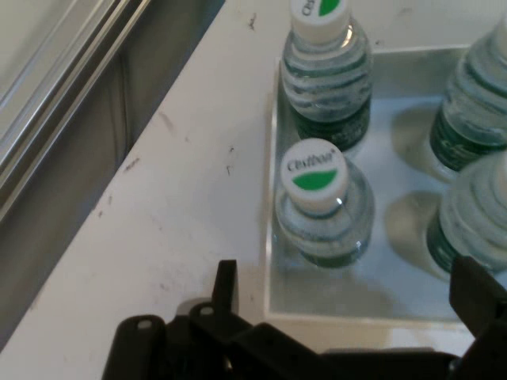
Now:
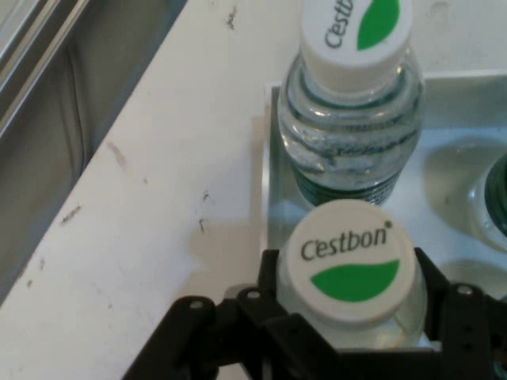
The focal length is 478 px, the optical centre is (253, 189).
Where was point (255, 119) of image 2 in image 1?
[269, 94]
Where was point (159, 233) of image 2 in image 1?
[197, 176]
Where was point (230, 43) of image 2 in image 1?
[251, 39]
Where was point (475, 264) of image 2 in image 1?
[427, 192]
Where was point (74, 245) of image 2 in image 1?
[134, 186]
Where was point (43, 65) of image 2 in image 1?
[107, 61]
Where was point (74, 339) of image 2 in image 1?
[133, 252]
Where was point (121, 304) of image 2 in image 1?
[169, 227]
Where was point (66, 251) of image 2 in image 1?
[128, 190]
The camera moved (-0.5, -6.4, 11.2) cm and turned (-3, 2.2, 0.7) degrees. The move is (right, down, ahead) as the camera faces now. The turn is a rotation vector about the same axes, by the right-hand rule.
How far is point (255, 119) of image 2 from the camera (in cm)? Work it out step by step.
Same point in image 1: (269, 94)
Lens distortion: small
Without the rotation = (269, 94) rotated by (3, -2.2, -0.7) degrees = (249, 68)
Shift in y = 68 - 119 = -51 px
Pixels from centre = 68 - 189 = -121 px
Depth = (focal length * move down - pixels from centre * move ahead) / shift = (478 * (-6.4) - (-121) * 11.2) / (-51) = (-3059.2 - (-1355.2)) / (-51) = -1704 / (-51) = 33.4 cm
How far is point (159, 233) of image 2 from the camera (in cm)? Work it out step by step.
Same point in image 1: (197, 176)
Lens distortion: small
Without the rotation = (197, 176) rotated by (3, -2.2, -0.7) degrees = (178, 152)
Shift in y = 152 - 233 = -81 px
Pixels from centre = 152 - 189 = -37 px
Depth = (focal length * move down - pixels from centre * move ahead) / shift = (478 * (-6.4) - (-37) * 11.2) / (-81) = (-3059.2 - (-414.4)) / (-81) = -2644.8 / (-81) = 32.7 cm
